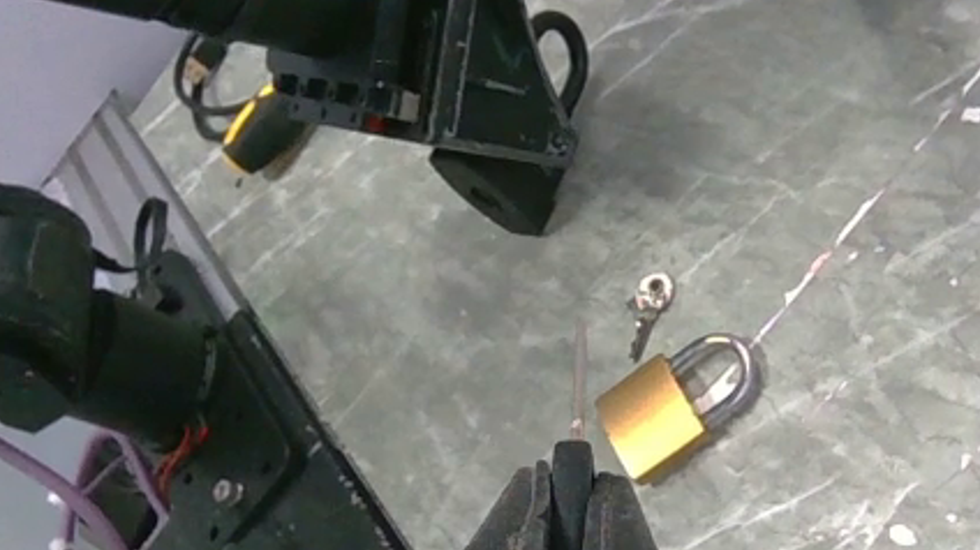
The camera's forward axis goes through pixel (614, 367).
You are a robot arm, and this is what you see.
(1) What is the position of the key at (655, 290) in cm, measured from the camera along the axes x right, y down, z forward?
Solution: (1.5, -2.9, 37.9)
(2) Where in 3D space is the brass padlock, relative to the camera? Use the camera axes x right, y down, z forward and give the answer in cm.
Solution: (1.4, 1.9, 34.6)
